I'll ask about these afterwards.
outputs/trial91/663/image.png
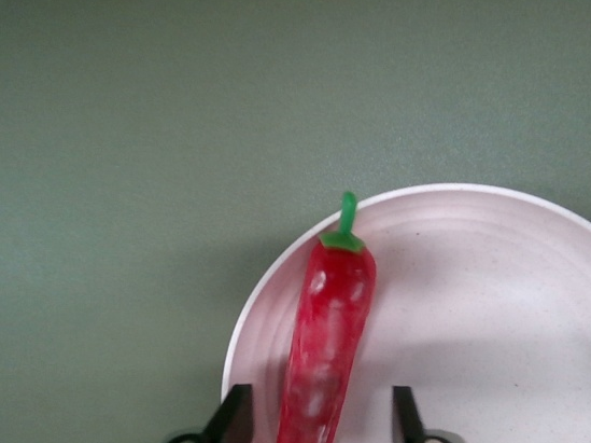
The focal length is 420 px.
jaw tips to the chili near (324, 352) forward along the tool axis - 1.4 centimeters
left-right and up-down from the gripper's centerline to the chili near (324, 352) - 0.0 centimeters to the right, then 1.7 centimeters up
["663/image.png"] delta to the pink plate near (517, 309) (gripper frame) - 8.6 centimeters to the right, then 3.3 centimeters up, then 2.4 centimeters forward
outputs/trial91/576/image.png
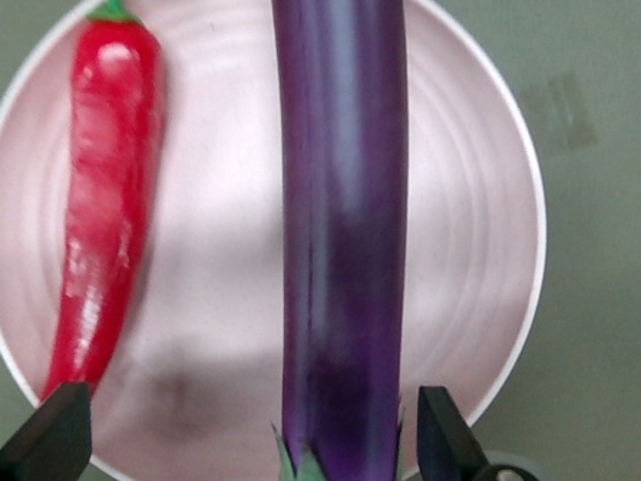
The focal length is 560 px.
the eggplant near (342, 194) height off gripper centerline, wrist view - 6.0 centimeters up
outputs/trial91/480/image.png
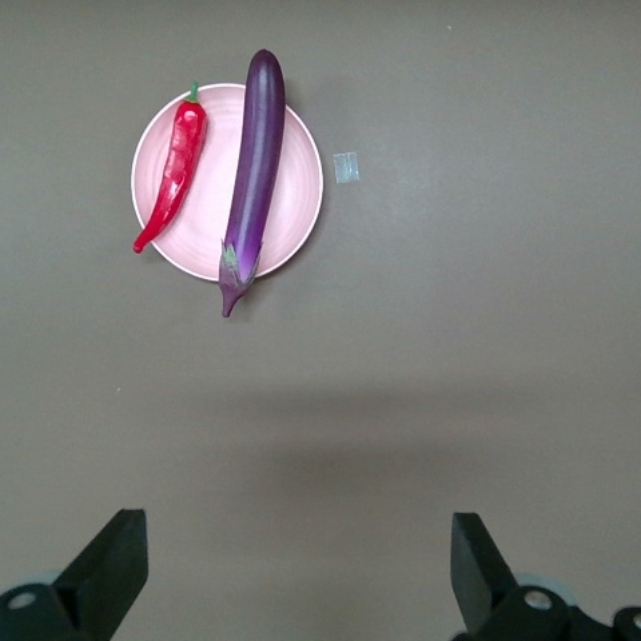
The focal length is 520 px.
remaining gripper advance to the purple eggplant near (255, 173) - 34.4 centimeters
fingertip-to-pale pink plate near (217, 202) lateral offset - 11.5 centimeters to the left
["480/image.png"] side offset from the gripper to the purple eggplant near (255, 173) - 6.5 centimeters to the left
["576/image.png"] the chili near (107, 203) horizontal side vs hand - left
